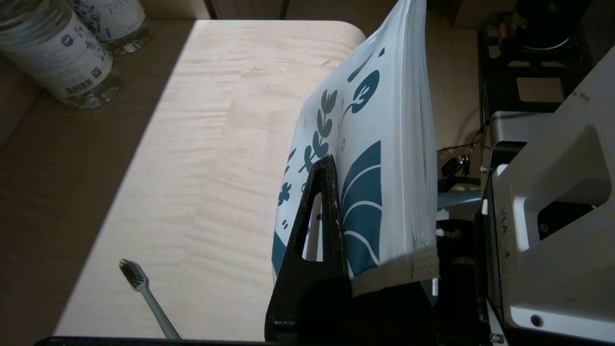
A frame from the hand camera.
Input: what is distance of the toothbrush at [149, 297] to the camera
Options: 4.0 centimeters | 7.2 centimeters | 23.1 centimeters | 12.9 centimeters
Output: 23.1 centimeters
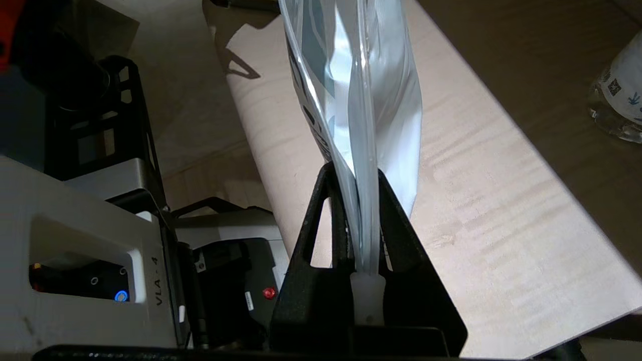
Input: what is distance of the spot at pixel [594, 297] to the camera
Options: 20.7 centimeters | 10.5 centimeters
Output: 20.7 centimeters
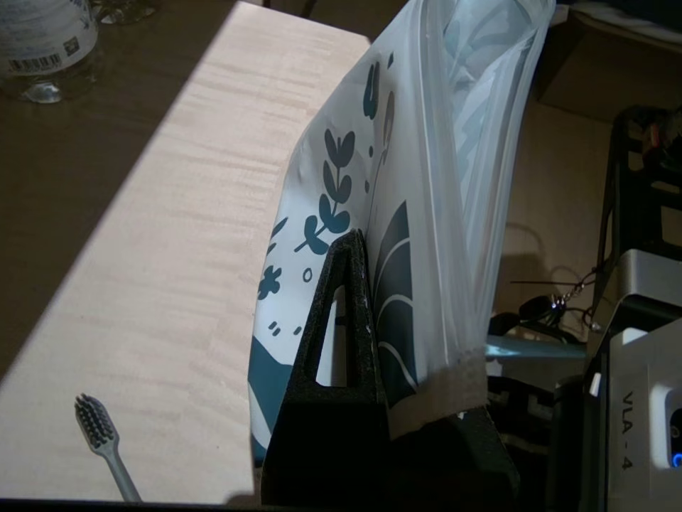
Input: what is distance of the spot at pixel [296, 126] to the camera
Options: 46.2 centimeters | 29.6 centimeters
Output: 29.6 centimeters
